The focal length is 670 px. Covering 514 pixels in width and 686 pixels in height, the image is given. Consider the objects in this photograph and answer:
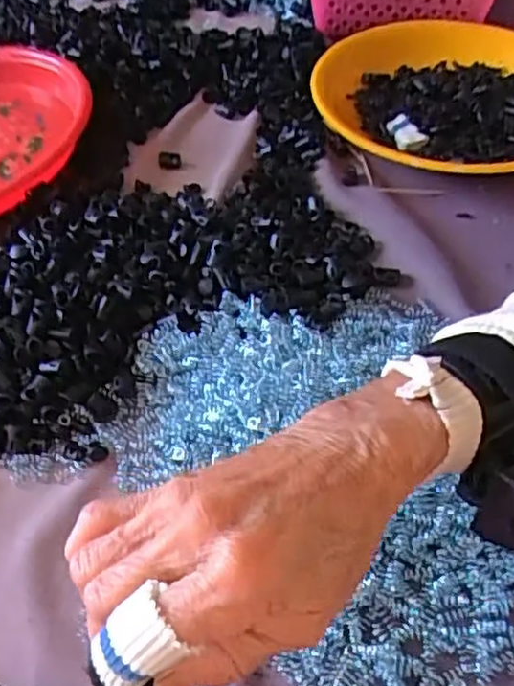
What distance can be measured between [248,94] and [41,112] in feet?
0.656

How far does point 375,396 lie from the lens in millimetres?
282

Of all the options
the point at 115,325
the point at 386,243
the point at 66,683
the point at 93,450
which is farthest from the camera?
the point at 386,243

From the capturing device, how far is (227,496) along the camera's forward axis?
0.719ft

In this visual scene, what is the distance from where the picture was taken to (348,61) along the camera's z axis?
65.8 cm

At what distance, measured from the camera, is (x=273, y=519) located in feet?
0.699

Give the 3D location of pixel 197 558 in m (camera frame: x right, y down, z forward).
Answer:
(-0.020, 0.069, 0.208)

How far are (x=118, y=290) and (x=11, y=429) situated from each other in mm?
120

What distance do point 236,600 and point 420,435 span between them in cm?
10.3

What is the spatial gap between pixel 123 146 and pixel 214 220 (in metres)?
0.167

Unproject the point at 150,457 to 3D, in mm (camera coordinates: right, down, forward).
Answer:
(-68, 72, 407)

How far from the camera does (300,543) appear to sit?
21.4 cm

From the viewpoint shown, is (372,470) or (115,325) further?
(115,325)

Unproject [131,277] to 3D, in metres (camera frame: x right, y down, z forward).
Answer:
(-0.092, -0.046, 0.477)

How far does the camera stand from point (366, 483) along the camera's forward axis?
0.242 meters

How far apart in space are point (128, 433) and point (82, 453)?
0.106ft

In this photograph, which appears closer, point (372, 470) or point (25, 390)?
point (372, 470)

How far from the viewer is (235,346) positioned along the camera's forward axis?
1.432 ft

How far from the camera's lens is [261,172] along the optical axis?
1.933 ft

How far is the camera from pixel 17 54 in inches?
25.58

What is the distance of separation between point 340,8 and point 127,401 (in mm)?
514

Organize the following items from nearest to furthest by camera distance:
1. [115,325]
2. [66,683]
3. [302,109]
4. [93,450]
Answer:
[66,683]
[93,450]
[115,325]
[302,109]

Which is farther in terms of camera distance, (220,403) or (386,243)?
(386,243)
